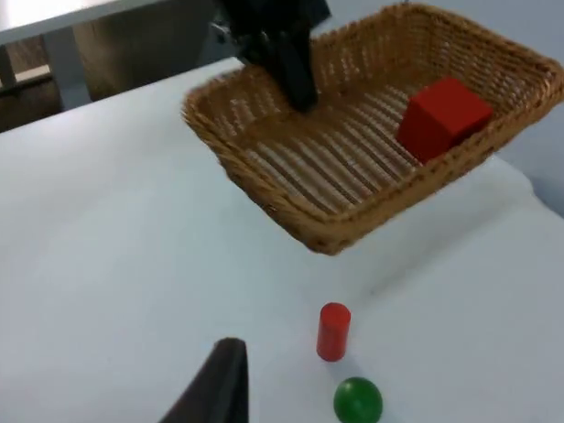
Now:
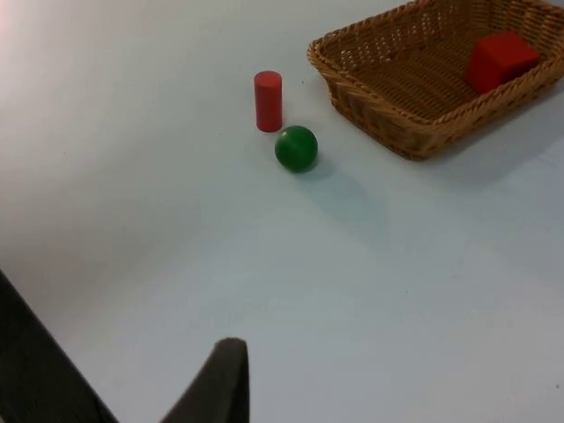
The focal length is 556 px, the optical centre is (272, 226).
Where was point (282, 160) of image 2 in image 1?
[341, 416]
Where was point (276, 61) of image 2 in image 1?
[346, 263]
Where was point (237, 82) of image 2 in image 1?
[303, 286]
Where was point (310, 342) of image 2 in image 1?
out of view
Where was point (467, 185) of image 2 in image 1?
out of view
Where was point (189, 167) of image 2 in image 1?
hidden
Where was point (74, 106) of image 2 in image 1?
[132, 294]
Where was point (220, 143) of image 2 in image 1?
[276, 370]
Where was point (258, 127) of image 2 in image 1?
[319, 354]
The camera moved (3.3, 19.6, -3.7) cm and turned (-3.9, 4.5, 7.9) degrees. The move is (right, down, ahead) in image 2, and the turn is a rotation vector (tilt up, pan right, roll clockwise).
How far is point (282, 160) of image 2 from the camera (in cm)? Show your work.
Match in image 1: (341, 416)
Lens distortion: small
Corrected for the turn = (341, 416) rotated by (3.9, -4.5, -7.9) degrees = (318, 365)
Parallax in y = 365 − 160 = 205 px
Pixels from centre = 365 − 226 = 139 px
Depth = (focal length × move down − pixels from centre × move ahead) / parallax = (556 × 19.6 − 139 × (-3.7)) / 205 = (10897.6 − (-514.3)) / 205 = 11411.9 / 205 = 55.7 cm
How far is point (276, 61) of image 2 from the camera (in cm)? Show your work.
Match in image 1: (346, 263)
Lens distortion: small
Corrected for the turn = (346, 263) rotated by (3.9, -4.5, -7.9) degrees = (304, 218)
Parallax in y = 218 − 61 = 157 px
Pixels from centre = 218 − 226 = -8 px
Depth = (focal length × move down − pixels from centre × move ahead) / parallax = (556 × 19.6 − (-8) × (-3.7)) / 157 = (10897.6 − 29.6) / 157 = 10868 / 157 = 69.2 cm
